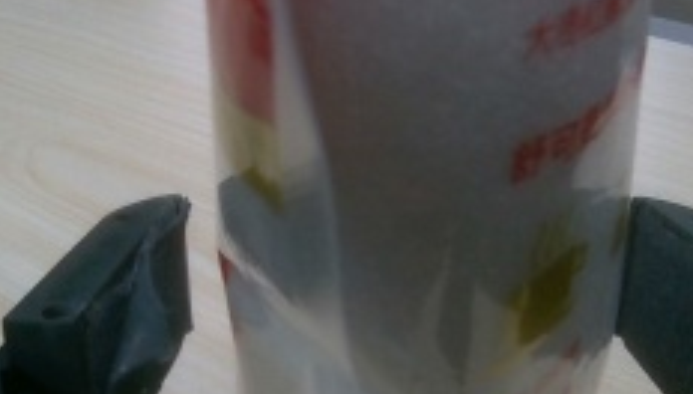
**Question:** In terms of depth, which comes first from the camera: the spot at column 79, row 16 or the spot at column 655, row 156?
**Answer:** spot at column 655, row 156

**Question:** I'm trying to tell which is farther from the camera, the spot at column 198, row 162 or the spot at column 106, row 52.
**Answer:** spot at column 106, row 52

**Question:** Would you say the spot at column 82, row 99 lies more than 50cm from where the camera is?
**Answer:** no

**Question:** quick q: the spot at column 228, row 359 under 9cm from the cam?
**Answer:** no

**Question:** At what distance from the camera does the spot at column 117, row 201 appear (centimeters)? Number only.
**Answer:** 25.9

